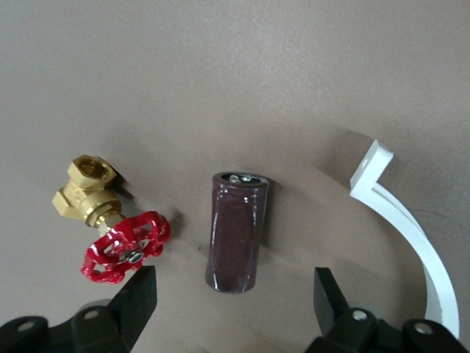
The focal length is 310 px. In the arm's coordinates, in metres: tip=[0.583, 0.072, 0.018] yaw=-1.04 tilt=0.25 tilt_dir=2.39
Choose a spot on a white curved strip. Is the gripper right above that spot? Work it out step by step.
White curved strip: at (442, 310)
Where the gripper would land: (235, 285)
Gap right in the picture ~ 0.102 m
Gap up in the picture ~ -0.001 m
Picture right, in the arm's axes = (cos(yaw), sin(yaw)) = (cos(-1.04), sin(-1.04)) = (0.506, -0.862)
Picture up, in the arm's axes = (-sin(yaw), cos(yaw)) = (0.862, 0.506)
Move = gap right * picture right + gap up * picture up = 0.102 * (0.506, -0.862) + (-0.001) * (0.862, 0.506) = (0.051, -0.088) m
New position = tip + move = (0.583, 0.072) + (0.051, -0.088) = (0.634, -0.016) m
Length of the move = sqrt(0.051**2 + (-0.088)**2) = 0.102 m
Lined up (within 0.02 m)? 0.102 >= 0.02, so no
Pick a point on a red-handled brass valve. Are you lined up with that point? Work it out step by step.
Red-handled brass valve: at (128, 240)
Where the gripper would land: (235, 285)
Gap right in the picture ~ -0.052 m
Gap up in the picture ~ 0.027 m
Picture right, in the arm's axes = (cos(yaw), sin(yaw)) = (cos(-1.04), sin(-1.04)) = (0.506, -0.862)
Picture up, in the arm's axes = (-sin(yaw), cos(yaw)) = (0.862, 0.506)
Move = gap right * picture right + gap up * picture up = -0.052 * (0.506, -0.862) + 0.027 * (0.862, 0.506) = (-0.003, 0.058) m
New position = tip + move = (0.583, 0.072) + (-0.003, 0.058) = (0.580, 0.130) m
Length of the move = sqrt((-0.003)**2 + 0.058**2) = 0.058 m
Lined up (within 0.02 m)? 0.058 >= 0.02, so no
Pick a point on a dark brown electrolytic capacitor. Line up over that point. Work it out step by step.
Dark brown electrolytic capacitor: at (239, 193)
Where the gripper would land: (235, 285)
Gap right in the picture ~ 0.004 m
Gap up in the picture ~ 0.051 m
Picture right, in the arm's axes = (cos(yaw), sin(yaw)) = (cos(-1.04), sin(-1.04)) = (0.506, -0.862)
Picture up, in the arm's axes = (-sin(yaw), cos(yaw)) = (0.862, 0.506)
Move = gap right * picture right + gap up * picture up = 0.004 * (0.506, -0.862) + 0.051 * (0.862, 0.506) = (0.046, 0.022) m
New position = tip + move = (0.583, 0.072) + (0.046, 0.022) = (0.629, 0.094) m
Length of the move = sqrt(0.046**2 + 0.022**2) = 0.051 m
Lined up already (within 0.02 m)? 0.051 >= 0.02, so no
